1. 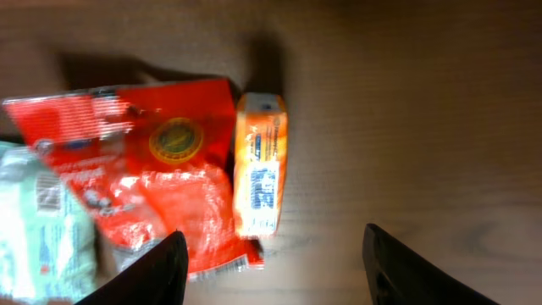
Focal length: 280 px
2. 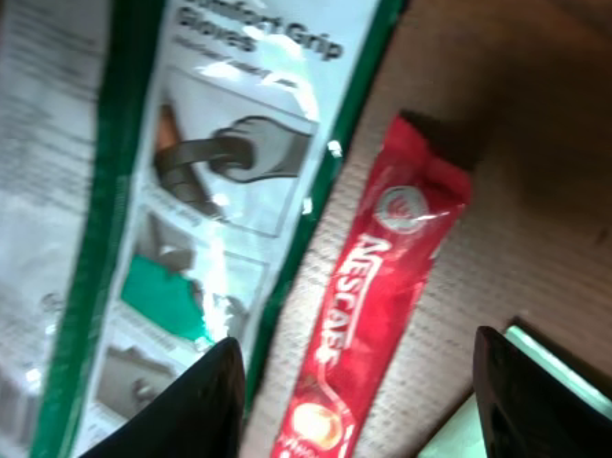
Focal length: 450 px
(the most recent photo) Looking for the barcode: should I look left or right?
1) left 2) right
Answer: 1) left
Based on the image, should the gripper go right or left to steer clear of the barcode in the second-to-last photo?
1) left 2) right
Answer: 2) right
